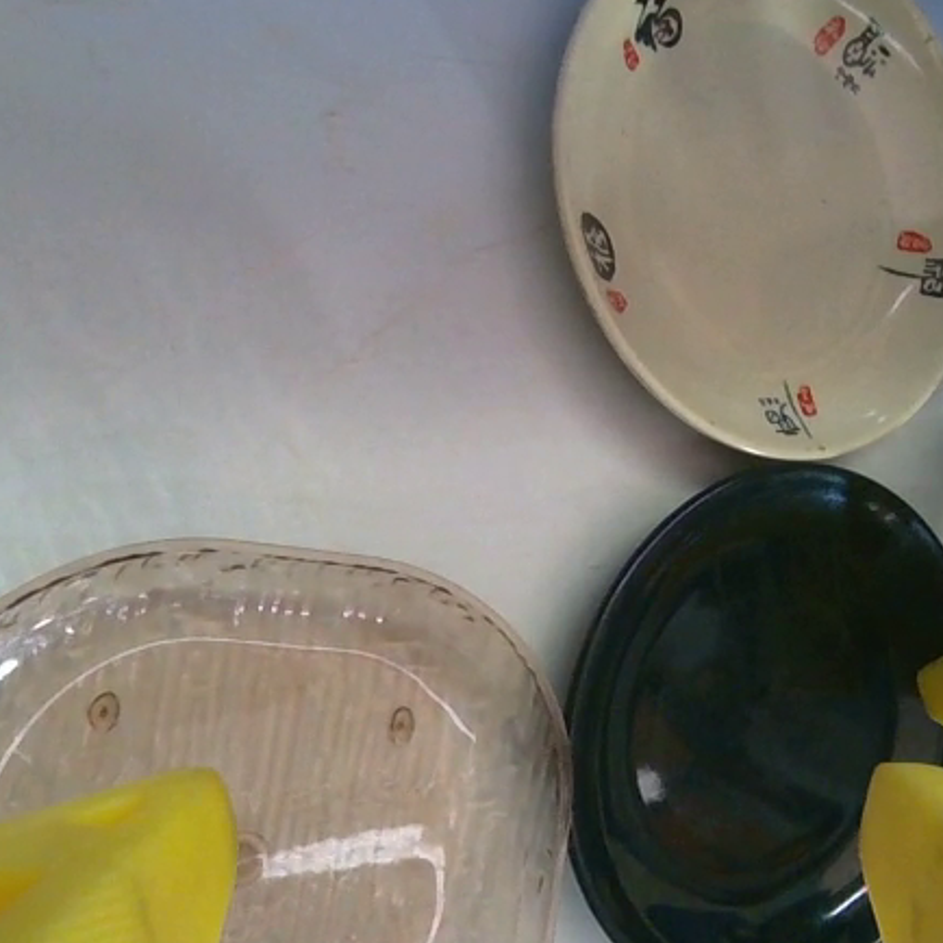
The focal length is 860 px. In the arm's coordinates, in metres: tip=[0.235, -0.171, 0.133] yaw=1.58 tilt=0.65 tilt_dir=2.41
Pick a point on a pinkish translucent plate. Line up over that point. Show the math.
Pinkish translucent plate: pixel (305, 759)
Going straight down, the gripper lands at: (320, 654)
Gap right in the picture ≈ -0.004 m
Gap up in the picture ≈ -0.024 m
Picture right, in the arm's axes = (cos(yaw), sin(yaw)) = (cos(1.58), sin(1.58)) = (-0.009, 1.000)
Picture up, in the arm's axes = (-sin(yaw), cos(yaw)) = (-1.000, -0.009)
Move = gap right × picture right + gap up × picture up = -0.004 × (-0.009, 1.000) + (-0.024) × (-1.000, -0.009) = (0.024, -0.004) m
Target = tip + move = (0.235, -0.171) + (0.024, -0.004) = (0.259, -0.175) m
Distance to move = √(0.024² + (-0.004)²) = 0.024 m
Lined up already (within 0.02 m)? 0.024 ≥ 0.02, so no
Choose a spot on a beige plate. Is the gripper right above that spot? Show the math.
Beige plate: pixel (772, 200)
Going straight down, the gripper lands at: (320, 654)
Gap right in the picture ≈ 0.130 m
Gap up in the picture ≈ 0.121 m
Picture right, in the arm's axes = (cos(yaw), sin(yaw)) = (cos(1.58), sin(1.58)) = (-0.009, 1.000)
Picture up, in the arm's axes = (-sin(yaw), cos(yaw)) = (-1.000, -0.009)
Move = gap right × picture right + gap up × picture up = 0.130 × (-0.009, 1.000) + 0.121 × (-1.000, -0.009) = (-0.122, 0.129) m
Target = tip + move = (0.235, -0.171) + (-0.122, 0.129) = (0.113, -0.042) m
Distance to move = √((-0.122)² + 0.129²) = 0.178 m
Lined up (within 0.02 m)? 0.178 ≥ 0.02, so no
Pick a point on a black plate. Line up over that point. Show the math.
Black plate: pixel (772, 733)
Going straight down, the gripper lands at: (320, 654)
Gap right in the picture ≈ 0.127 m
Gap up in the picture ≈ -0.033 m
Picture right, in the arm's axes = (cos(yaw), sin(yaw)) = (cos(1.58), sin(1.58)) = (-0.009, 1.000)
Picture up, in the arm's axes = (-sin(yaw), cos(yaw)) = (-1.000, -0.009)
Move = gap right × picture right + gap up × picture up = 0.127 × (-0.009, 1.000) + (-0.033) × (-1.000, -0.009) = (0.032, 0.127) m
Target = tip + move = (0.235, -0.171) + (0.032, 0.127) = (0.267, -0.044) m
Distance to move = √(0.032² + 0.127²) = 0.131 m
Lined up already (within 0.02 m)? 0.131 ≥ 0.02, so no
